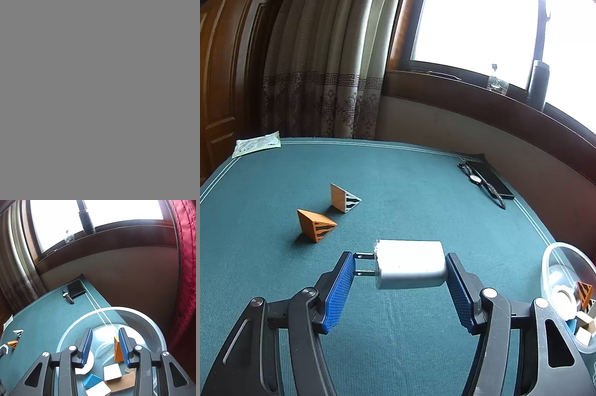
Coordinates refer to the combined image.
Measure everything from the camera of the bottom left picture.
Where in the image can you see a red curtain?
(193, 275)

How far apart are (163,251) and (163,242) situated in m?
0.047

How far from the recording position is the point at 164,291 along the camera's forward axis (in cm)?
45.9

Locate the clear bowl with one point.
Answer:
[136, 311]

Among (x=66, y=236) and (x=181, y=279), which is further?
(x=66, y=236)

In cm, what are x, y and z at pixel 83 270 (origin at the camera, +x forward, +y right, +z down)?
(57.6, -9.7, -17.8)

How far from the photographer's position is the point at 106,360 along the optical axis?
0.522ft

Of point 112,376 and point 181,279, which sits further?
point 181,279

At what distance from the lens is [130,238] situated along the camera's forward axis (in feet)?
1.219

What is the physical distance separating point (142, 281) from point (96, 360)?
1.547ft

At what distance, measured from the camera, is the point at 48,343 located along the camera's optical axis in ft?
0.778

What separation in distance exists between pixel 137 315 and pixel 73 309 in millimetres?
233

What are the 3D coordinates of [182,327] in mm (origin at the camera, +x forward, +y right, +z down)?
(269, 375, 123)

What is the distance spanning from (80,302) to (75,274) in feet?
1.041

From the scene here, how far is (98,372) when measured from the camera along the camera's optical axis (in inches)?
5.57

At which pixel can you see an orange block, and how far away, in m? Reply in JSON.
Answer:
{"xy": [118, 349], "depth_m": 0.146}

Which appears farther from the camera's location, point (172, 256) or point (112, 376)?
point (172, 256)

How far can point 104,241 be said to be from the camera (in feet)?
1.389

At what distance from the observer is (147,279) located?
0.467m

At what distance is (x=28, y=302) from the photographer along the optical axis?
76.8cm
